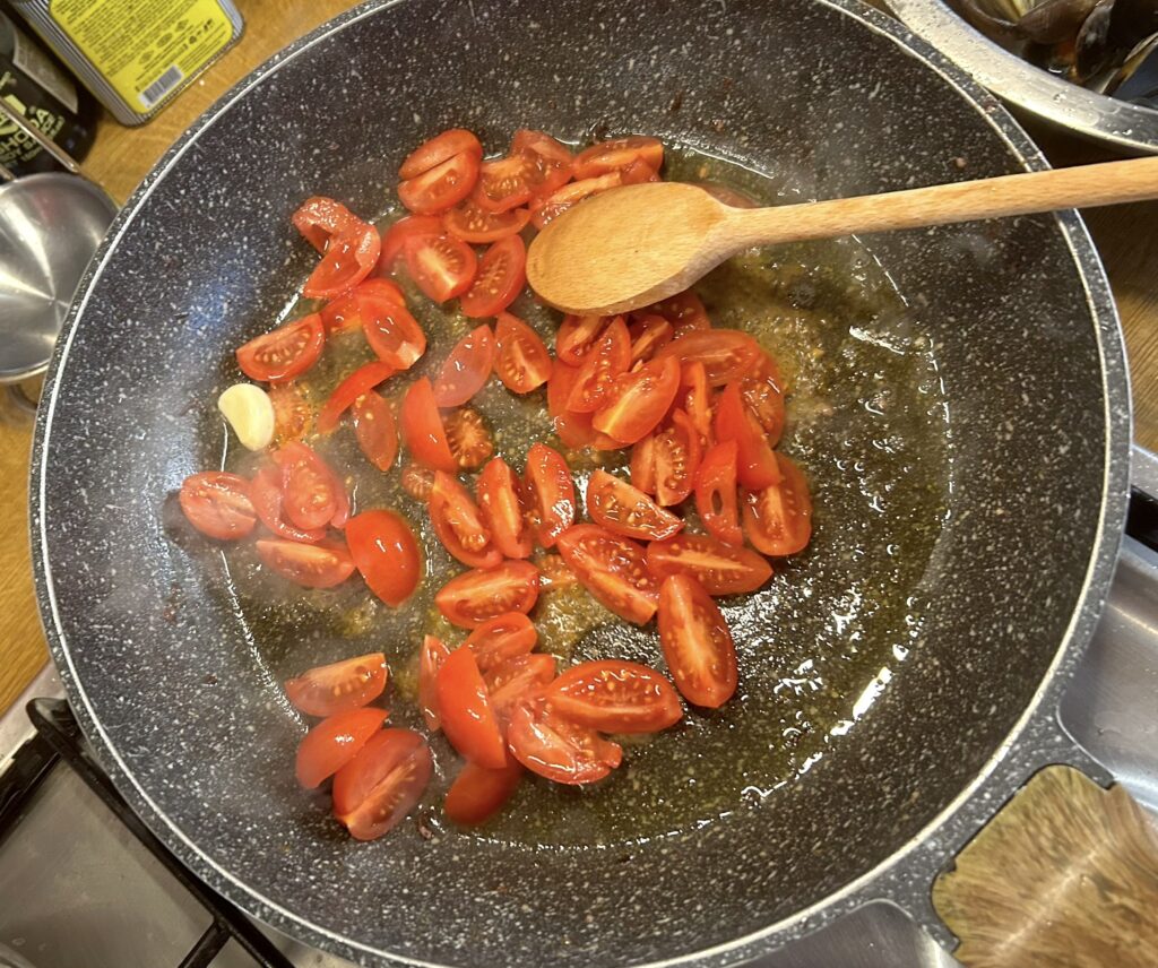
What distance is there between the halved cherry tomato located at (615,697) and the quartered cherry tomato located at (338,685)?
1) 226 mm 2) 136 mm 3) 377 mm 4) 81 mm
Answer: 4
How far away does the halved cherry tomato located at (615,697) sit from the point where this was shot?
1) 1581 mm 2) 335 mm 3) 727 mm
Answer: 2
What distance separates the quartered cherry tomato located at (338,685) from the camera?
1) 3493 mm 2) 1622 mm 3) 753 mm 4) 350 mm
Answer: 4
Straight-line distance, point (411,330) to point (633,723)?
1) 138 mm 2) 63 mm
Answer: 1
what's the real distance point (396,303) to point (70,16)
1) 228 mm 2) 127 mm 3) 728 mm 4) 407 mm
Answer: 2
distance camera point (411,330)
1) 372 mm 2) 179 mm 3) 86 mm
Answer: 1
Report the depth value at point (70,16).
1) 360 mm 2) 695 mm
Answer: 1
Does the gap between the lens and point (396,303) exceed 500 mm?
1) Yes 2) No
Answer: 2
